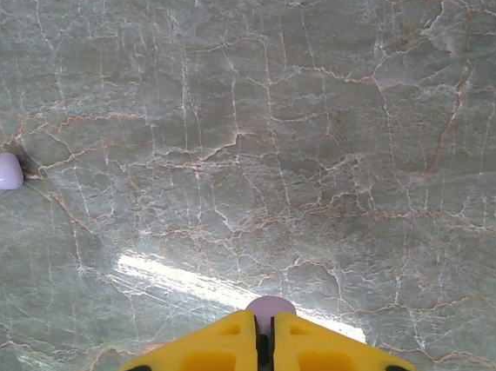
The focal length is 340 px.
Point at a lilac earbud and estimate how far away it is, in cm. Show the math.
Position in the image: (3, 175)
Endpoints: (4, 152), (4, 188)
Span in pixels = 188 − 152 = 36 px
Physical span ≈ 1.6 cm
Depth = focal length × physical span ÷ span in pixels = 340 × 1.6 ÷ 36 = 15.1 cm
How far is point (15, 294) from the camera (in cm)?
17.0
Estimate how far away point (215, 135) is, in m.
0.142
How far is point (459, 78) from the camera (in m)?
0.125
